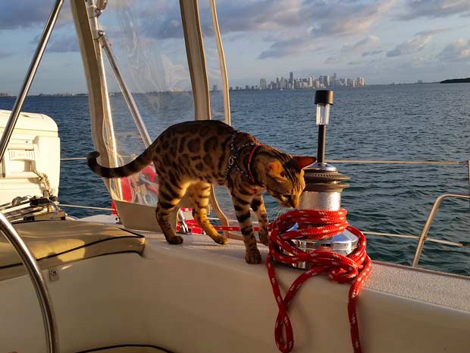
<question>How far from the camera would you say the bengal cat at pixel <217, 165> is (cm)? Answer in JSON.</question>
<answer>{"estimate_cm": 145.9}</answer>
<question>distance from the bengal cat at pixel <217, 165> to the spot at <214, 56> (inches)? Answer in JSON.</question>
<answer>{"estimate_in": 12.0}</answer>
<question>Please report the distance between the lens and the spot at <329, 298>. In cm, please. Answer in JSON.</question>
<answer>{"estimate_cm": 114.2}</answer>
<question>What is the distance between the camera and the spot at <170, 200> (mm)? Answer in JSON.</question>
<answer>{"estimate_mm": 1520}</answer>
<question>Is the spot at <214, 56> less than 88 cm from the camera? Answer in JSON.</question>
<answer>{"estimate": false}</answer>
